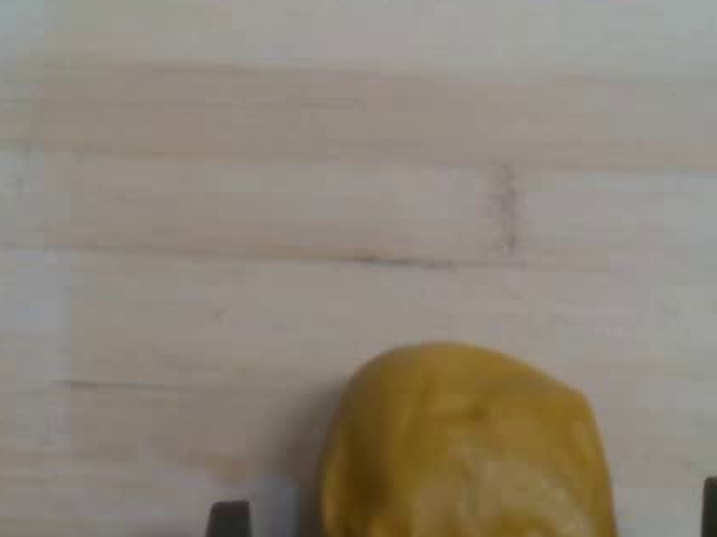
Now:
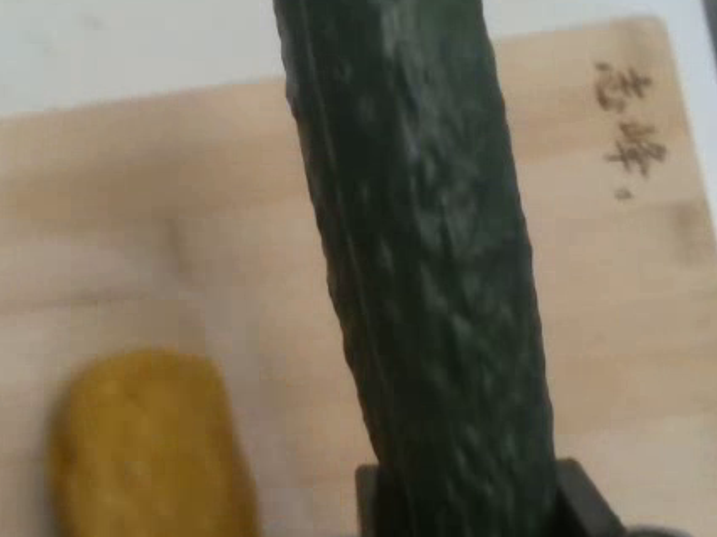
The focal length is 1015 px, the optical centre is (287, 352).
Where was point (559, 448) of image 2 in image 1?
out of view
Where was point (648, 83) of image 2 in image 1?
out of view
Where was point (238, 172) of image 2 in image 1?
[610, 120]
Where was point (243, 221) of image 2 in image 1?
[607, 188]
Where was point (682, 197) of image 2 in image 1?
out of view
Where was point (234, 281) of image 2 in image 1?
[581, 270]
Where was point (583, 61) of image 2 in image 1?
out of view
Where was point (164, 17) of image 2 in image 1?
out of view
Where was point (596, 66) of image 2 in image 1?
out of view
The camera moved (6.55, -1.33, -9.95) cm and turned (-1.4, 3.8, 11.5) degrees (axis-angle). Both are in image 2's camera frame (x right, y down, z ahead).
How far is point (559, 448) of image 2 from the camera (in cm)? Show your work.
Match in image 1: out of view, so can't triangulate
Estimated depth: about 33.4 cm
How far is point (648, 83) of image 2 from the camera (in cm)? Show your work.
Match in image 1: out of view, so can't triangulate
Estimated depth: about 36.0 cm
